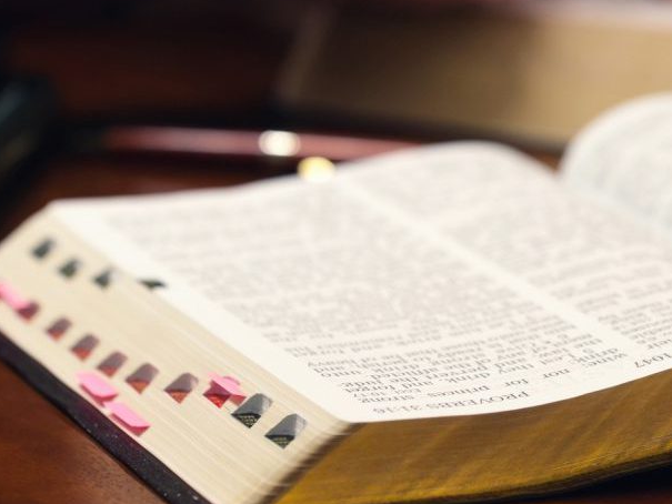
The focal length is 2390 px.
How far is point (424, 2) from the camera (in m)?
0.869
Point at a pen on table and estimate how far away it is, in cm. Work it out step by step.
Pixel: (238, 143)
Edges: (82, 143), (410, 147)
Span in pixels = sqrt((410 - 82)**2 + (147 - 143)**2) = 328 px
Real span ~ 10.5 cm
Distance = focal length * real span / span in pixels = 2390 * 10.5 / 328 = 76.5 cm
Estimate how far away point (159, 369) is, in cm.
59.4
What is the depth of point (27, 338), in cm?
63.2
